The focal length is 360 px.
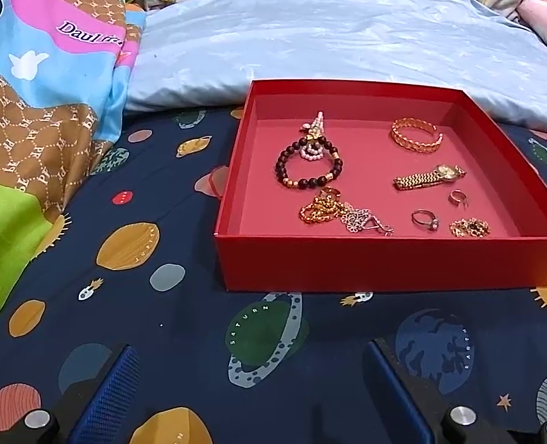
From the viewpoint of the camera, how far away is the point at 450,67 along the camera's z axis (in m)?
0.456

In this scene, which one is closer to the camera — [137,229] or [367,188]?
[137,229]

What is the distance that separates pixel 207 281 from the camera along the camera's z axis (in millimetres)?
228

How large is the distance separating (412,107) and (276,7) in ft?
1.925

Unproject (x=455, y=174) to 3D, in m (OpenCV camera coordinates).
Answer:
(0.168, -0.046, 0.300)

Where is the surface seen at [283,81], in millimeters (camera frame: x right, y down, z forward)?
(12, -150, 362)

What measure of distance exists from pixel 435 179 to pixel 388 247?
145mm

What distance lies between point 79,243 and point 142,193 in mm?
73

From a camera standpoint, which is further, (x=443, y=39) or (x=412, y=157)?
(x=443, y=39)

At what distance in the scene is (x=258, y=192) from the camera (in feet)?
0.963

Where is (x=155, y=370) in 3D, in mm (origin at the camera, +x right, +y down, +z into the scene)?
(-66, 83, 181)

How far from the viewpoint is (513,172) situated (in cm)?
26.1

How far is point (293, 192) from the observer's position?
0.959 feet

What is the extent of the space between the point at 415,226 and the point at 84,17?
58.2cm

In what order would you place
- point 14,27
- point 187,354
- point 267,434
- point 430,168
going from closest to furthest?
point 267,434 < point 187,354 < point 430,168 < point 14,27

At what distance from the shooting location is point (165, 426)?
0.157m

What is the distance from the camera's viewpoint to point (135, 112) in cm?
41.7

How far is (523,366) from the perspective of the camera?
16.9 centimetres

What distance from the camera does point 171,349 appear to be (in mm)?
192

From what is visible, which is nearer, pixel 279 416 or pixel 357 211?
pixel 279 416

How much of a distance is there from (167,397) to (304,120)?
12.21 inches

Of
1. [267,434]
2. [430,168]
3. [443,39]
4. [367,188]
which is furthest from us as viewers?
[443,39]

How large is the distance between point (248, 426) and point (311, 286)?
9.1 centimetres
